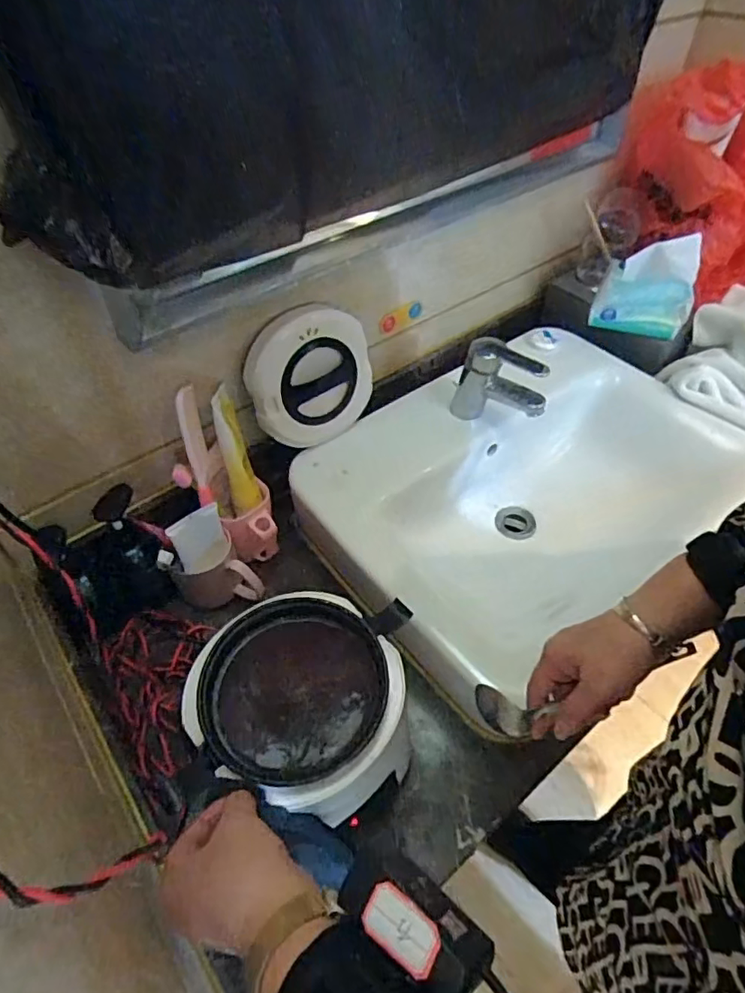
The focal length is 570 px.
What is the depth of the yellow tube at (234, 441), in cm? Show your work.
Edge pixels: (219, 386), (250, 511)
Actual span ≈ 15.9 cm
Apparent span = √((250 − 219)² + (511 − 386)²) = 129 px
Distance from the camera = focal length × actual span ÷ apparent span = 570 × 15.9 ÷ 129 = 70.3 cm
